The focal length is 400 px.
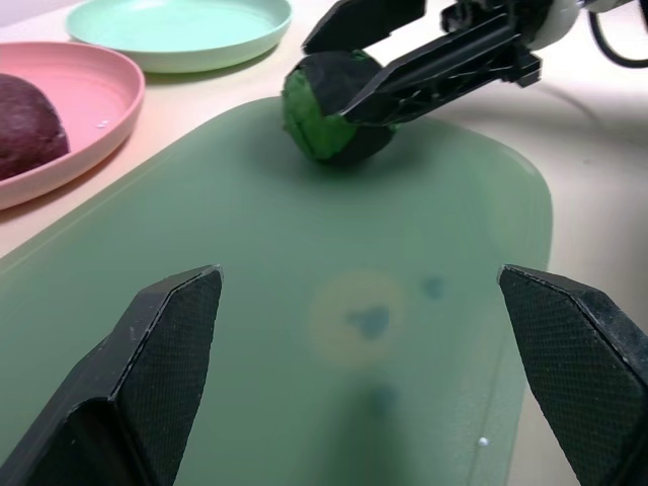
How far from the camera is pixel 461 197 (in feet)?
0.684

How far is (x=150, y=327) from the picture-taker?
68 mm

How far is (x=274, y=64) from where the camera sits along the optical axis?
1.097ft

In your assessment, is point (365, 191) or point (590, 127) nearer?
point (365, 191)

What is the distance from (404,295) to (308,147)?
0.289ft

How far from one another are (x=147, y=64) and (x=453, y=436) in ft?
1.036

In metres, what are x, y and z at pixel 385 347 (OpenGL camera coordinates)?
(0.023, -0.039, -0.150)

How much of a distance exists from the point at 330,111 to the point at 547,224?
4.73 inches

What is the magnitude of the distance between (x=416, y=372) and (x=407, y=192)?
101mm

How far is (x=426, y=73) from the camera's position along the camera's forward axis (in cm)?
15.6

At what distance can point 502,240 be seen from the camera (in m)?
0.188

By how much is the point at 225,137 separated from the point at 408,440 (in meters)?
0.202

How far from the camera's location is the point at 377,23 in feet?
0.743

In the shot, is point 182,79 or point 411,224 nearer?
point 411,224

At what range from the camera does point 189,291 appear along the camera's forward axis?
84 millimetres

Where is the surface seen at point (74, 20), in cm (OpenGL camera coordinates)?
(-22.1, 19.9, -35.1)

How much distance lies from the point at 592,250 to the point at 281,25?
29.1cm

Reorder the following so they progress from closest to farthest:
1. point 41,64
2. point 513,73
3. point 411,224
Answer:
point 513,73
point 411,224
point 41,64

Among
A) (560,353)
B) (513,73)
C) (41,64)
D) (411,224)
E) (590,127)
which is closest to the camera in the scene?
(560,353)

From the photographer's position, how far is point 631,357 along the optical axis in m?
0.060

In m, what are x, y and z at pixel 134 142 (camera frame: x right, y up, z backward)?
(-0.121, 0.065, -0.254)

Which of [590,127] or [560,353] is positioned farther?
[590,127]

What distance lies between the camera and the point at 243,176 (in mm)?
223
